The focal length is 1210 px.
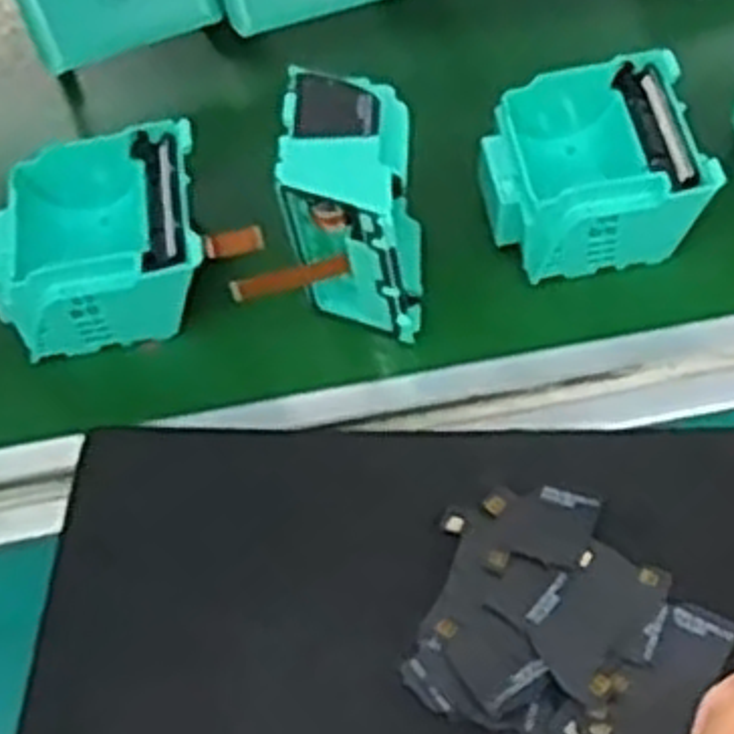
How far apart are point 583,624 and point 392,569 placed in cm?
6.2

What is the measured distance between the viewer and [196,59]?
1.828ft

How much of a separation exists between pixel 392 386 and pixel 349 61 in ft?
0.569

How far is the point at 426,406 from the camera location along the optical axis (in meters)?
0.425

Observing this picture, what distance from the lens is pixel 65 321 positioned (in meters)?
0.448

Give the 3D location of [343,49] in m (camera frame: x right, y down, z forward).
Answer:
(-0.010, -0.139, 0.535)

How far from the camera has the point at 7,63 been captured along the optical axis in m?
0.577

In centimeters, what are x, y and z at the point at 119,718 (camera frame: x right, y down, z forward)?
(-7.1, 10.2, 36.7)

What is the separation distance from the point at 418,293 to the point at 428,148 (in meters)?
0.070

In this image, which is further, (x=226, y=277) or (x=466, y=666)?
(x=226, y=277)

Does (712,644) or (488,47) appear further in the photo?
(488,47)

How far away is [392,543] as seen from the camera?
0.385 metres

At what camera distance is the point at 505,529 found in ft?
1.248

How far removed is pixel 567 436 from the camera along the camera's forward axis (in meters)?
0.398

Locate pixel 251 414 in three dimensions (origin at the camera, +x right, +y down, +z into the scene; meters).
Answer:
(-0.039, 0.016, 0.426)

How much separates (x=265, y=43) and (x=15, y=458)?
221 mm

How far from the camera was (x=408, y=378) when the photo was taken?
17.09 inches

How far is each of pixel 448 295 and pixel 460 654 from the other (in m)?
0.147

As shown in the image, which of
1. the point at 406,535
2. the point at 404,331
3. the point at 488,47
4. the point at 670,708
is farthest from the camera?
the point at 488,47

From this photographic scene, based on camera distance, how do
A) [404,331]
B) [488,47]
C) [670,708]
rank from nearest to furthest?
[670,708] → [404,331] → [488,47]

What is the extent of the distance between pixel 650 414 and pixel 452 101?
0.557ft

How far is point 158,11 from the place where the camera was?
1.716 ft

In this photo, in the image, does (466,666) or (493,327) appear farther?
(493,327)
